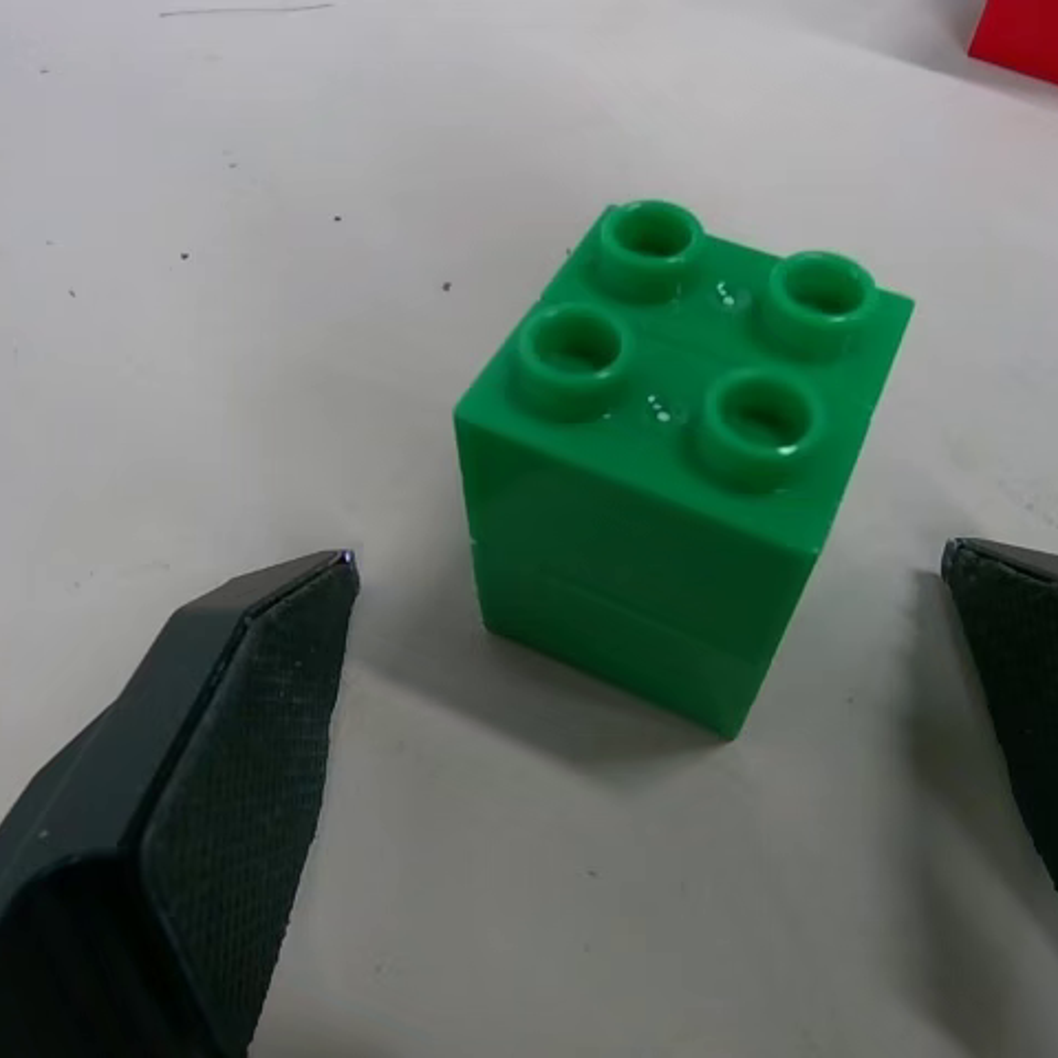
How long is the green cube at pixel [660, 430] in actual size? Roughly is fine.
2 inches
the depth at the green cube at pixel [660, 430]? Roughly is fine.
3 inches
